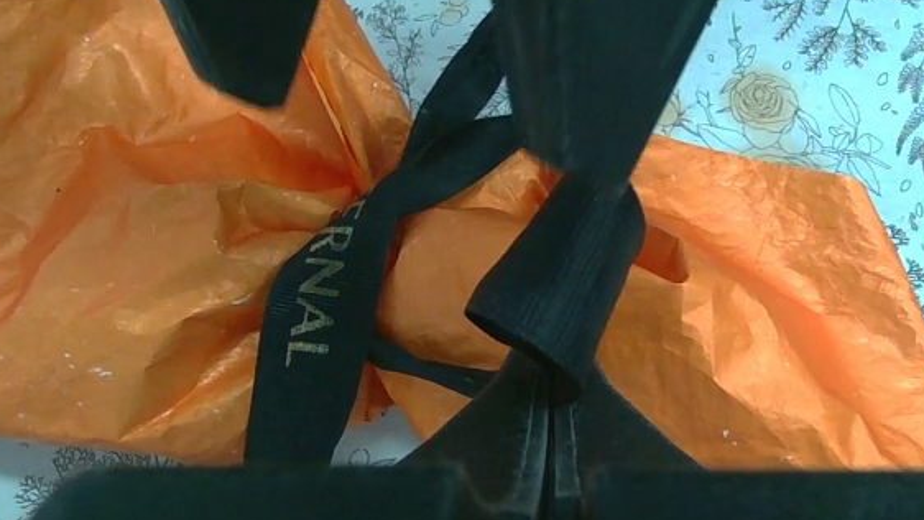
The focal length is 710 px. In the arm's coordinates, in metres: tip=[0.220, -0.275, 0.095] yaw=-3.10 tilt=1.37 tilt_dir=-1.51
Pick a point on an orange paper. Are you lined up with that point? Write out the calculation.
Orange paper: at (97, 203)
Spot straight below the gripper: (579, 433)
Error right in the image ≈ -0.118 m
Error up in the image ≈ 0.039 m
Image right, in the arm's axes = (cos(yaw), sin(yaw)) = (cos(-3.10), sin(-3.10)) = (-0.999, -0.042)
Image up, in the arm's axes = (-sin(yaw), cos(yaw)) = (0.042, -0.999)
Move = error right × image right + error up × image up = -0.118 × (-0.999, -0.042) + 0.039 × (0.042, -0.999) = (0.120, -0.034) m
New position = tip + move = (0.220, -0.275) + (0.120, -0.034) = (0.340, -0.309) m
Length of the move = √(0.120² + (-0.034)²) = 0.125 m
Lined up (within 0.02 m)? 0.125 ≥ 0.02, so no
